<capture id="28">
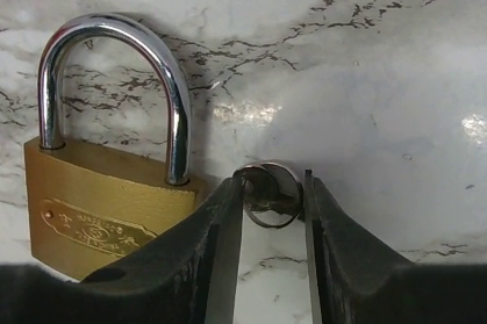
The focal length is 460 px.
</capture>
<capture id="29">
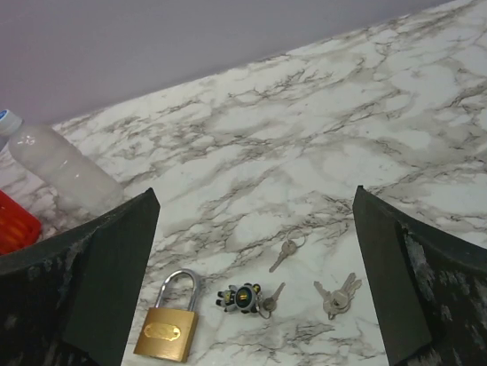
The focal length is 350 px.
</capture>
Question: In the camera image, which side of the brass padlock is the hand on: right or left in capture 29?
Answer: right

